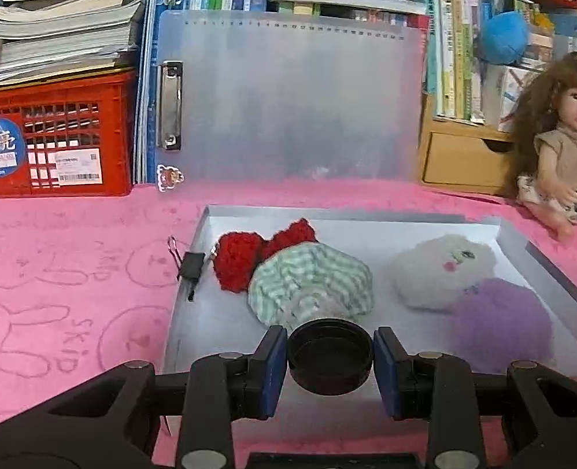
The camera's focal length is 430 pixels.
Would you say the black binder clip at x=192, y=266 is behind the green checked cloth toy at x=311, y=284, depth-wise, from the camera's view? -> yes
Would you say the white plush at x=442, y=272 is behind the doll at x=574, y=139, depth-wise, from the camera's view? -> no
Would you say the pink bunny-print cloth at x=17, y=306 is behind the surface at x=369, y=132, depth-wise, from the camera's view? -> no
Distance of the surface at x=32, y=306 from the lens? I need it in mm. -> 282 mm
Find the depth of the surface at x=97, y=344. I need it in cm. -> 25.7 cm
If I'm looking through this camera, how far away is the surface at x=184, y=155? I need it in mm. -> 464 mm
